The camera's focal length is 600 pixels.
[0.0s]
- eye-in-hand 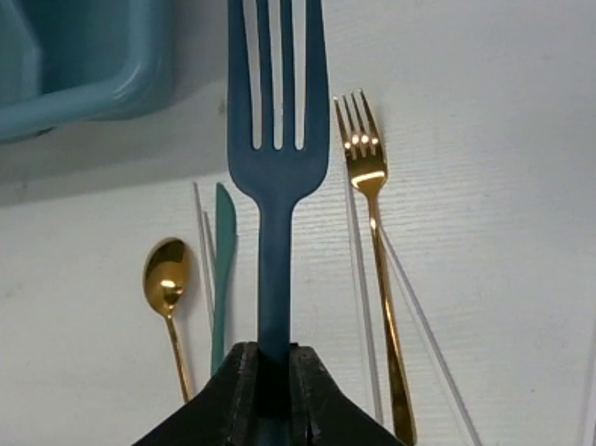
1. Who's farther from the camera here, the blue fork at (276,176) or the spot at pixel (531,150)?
The spot at pixel (531,150)
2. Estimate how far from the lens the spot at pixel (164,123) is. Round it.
0.43 metres
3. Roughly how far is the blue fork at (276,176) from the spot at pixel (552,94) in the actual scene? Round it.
0.26 metres
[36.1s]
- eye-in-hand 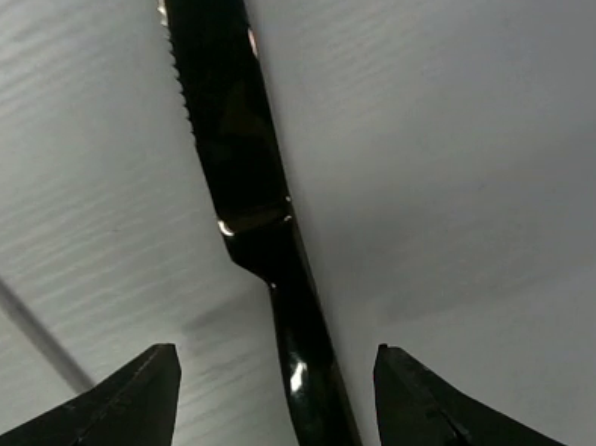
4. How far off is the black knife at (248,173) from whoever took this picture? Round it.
0.14 metres
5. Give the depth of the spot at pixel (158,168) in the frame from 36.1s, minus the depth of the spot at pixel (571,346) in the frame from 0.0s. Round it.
-0.17 metres
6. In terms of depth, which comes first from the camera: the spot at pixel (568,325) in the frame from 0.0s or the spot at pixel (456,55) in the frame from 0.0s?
The spot at pixel (568,325) in the frame from 0.0s
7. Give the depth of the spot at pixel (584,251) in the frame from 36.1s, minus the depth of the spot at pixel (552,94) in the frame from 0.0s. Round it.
-0.18 metres
